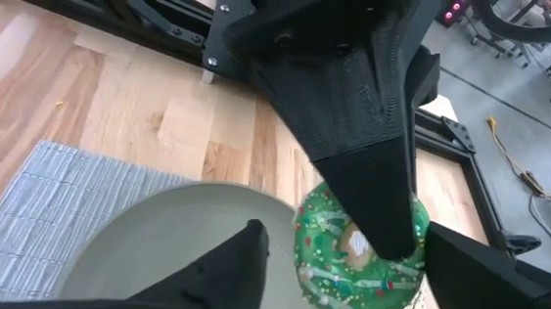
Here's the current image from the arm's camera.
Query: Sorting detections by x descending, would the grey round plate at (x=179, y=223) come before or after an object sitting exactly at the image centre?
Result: After
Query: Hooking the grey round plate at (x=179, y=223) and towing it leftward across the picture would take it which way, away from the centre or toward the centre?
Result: Away from the centre
